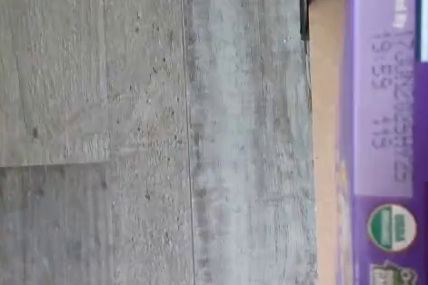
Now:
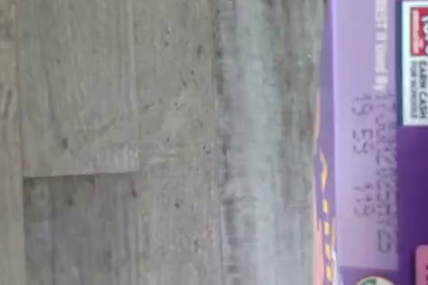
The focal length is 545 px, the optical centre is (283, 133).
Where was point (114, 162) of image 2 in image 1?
[85, 152]
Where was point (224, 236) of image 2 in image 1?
[196, 228]
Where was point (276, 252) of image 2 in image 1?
[249, 246]
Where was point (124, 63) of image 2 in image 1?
[94, 50]
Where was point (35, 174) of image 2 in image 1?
[7, 164]
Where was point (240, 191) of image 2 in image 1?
[212, 182]
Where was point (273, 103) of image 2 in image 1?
[246, 91]
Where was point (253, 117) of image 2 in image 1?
[225, 105]
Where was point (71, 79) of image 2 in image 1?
[41, 67]
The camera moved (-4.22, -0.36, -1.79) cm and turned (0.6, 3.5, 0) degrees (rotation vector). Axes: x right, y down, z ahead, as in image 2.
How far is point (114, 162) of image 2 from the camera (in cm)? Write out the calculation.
Same point in image 1: (85, 152)
Lens distortion: small
Without the rotation = (85, 152) rotated by (-0.6, -3.5, 0) degrees = (46, 158)
Disparity in x = 46 - 114 = -68 px
Pixels from centre = 46 - 283 = -237 px
Depth = (focal length * move right - pixels from centre * move ahead) / disparity = (545 * (-4.22) - (-237) * (-1.79)) / (-68) = (-2299.9 - 424.23) / (-68) = -2724.13 / (-68) = 40.1 cm
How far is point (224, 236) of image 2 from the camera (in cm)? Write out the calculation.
Same point in image 1: (196, 228)
Lens distortion: small
Without the rotation = (196, 228) rotated by (-0.6, -3.5, 0) degrees = (161, 235)
Disparity in x = 161 - 224 = -63 px
Pixels from centre = 161 - 283 = -122 px
Depth = (focal length * move right - pixels from centre * move ahead) / disparity = (545 * (-4.22) - (-122) * (-1.79)) / (-63) = (-2299.9 - 218.38) / (-63) = -2518.28 / (-63) = 40.0 cm
